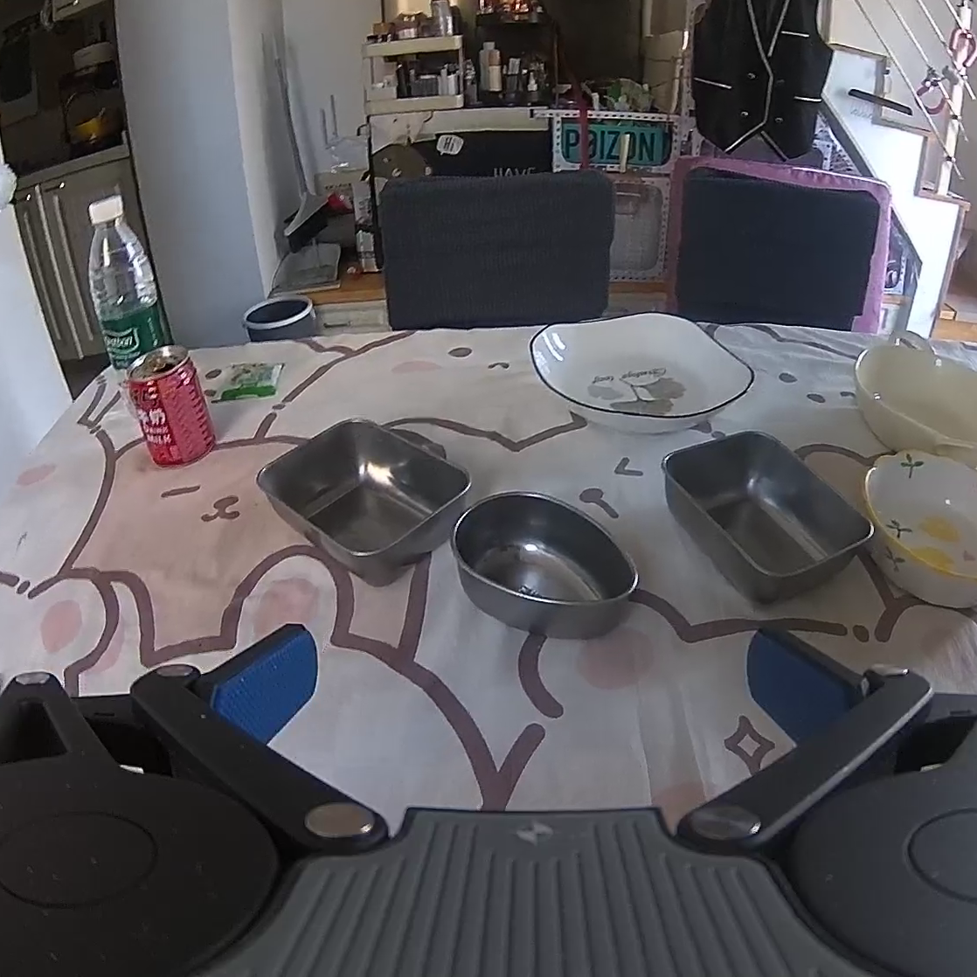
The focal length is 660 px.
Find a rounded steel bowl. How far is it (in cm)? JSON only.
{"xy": [536, 564], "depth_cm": 43.3}
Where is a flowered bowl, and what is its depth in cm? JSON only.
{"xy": [953, 537], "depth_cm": 43.9}
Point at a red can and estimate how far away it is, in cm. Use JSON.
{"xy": [162, 379], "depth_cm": 48.7}
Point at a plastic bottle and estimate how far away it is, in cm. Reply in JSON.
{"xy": [119, 265], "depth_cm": 49.5}
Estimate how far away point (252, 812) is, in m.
0.06
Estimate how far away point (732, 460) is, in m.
0.49
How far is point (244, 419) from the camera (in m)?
0.59
